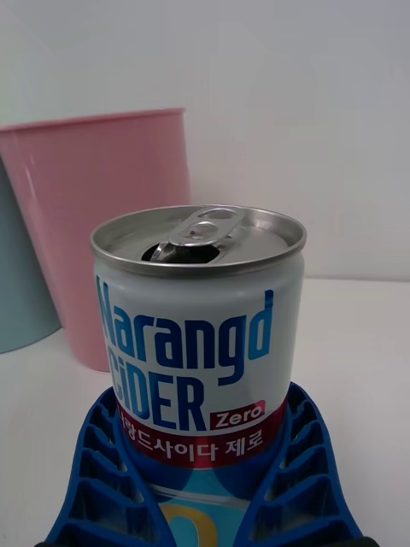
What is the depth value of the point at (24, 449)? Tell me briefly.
Depth: 25.1 centimeters.
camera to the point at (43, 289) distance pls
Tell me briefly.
It's 37.3 centimeters away.
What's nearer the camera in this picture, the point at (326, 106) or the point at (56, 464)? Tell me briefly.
That's the point at (56, 464).
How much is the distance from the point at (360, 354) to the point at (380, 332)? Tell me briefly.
4.5 centimeters or so.
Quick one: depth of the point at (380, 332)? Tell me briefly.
Roughly 33.6 centimeters.
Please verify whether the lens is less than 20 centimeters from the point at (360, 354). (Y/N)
N
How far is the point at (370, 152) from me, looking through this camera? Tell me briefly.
36.6 centimeters or so.
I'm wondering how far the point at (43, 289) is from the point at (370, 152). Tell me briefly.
Approximately 39.3 centimeters.
